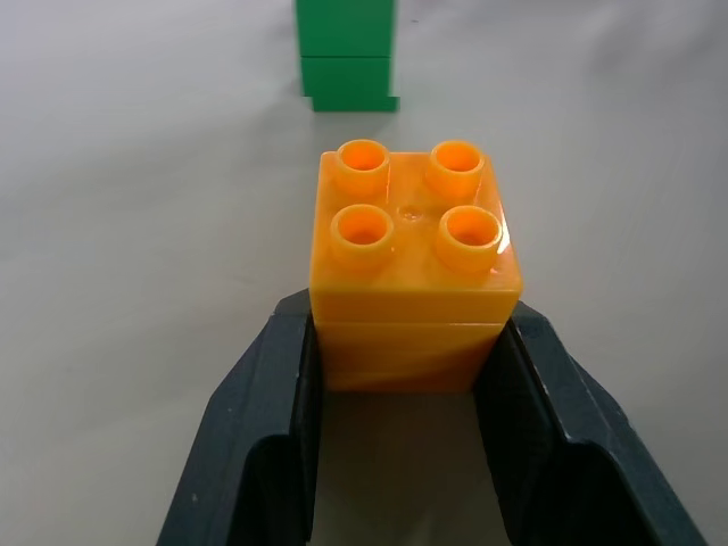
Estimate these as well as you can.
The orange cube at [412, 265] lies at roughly 0.071 metres from the camera.
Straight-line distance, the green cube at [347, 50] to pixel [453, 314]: 0.106 metres.
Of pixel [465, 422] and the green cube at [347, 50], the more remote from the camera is the green cube at [347, 50].
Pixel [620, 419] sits 0.061 metres from the camera.
